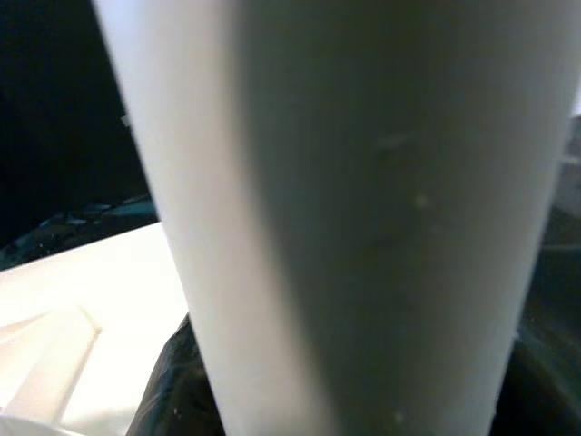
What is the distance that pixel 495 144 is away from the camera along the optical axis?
0.155ft

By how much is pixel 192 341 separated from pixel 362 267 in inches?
1.40

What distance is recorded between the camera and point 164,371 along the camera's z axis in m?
0.06

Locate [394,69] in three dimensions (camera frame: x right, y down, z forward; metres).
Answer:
(0.011, -0.016, 0.041)

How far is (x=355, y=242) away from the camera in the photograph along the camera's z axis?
4.7 centimetres

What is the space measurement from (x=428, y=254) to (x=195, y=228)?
0.108ft

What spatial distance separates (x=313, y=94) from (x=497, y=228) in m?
0.03

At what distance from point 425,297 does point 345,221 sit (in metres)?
0.02

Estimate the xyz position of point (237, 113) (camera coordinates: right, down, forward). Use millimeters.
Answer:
(-6, -12, 44)

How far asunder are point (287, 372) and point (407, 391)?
19 mm

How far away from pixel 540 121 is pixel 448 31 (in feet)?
0.07

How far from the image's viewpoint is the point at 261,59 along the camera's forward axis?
1.63 inches

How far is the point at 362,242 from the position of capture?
47mm

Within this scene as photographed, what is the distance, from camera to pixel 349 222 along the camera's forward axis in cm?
4.6

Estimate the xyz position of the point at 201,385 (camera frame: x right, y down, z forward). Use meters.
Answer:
(-0.015, 0.029, 0.062)

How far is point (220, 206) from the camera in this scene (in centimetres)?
5.0

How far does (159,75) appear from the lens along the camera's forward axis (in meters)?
0.05

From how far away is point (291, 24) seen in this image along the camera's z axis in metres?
0.04
